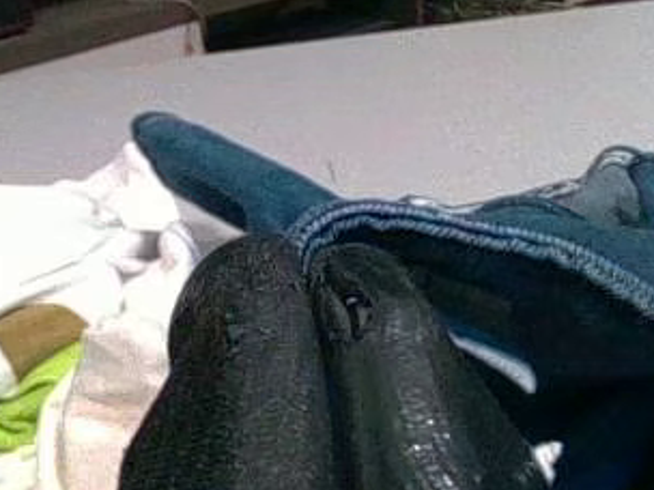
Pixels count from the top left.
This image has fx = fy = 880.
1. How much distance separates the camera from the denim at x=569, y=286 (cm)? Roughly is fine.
10 centimeters
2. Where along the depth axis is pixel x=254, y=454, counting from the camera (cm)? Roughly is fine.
6 centimeters
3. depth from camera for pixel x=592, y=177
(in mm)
387 millimeters
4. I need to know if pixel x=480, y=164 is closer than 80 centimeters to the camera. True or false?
true
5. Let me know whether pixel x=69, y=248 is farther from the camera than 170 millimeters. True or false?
true
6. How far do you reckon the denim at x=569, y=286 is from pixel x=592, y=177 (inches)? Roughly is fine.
12 inches
